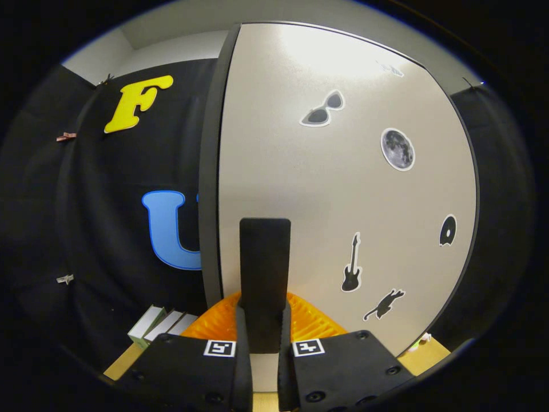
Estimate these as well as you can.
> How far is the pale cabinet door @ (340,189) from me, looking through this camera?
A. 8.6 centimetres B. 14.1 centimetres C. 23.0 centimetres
B.
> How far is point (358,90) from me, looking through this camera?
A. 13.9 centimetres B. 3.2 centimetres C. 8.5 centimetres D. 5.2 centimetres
A.
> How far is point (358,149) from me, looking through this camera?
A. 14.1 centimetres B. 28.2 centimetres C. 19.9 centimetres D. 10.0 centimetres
A.
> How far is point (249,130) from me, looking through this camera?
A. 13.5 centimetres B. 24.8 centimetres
A.
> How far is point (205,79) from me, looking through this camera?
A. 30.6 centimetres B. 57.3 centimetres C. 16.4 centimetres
B.
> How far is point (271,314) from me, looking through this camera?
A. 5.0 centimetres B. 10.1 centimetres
B.
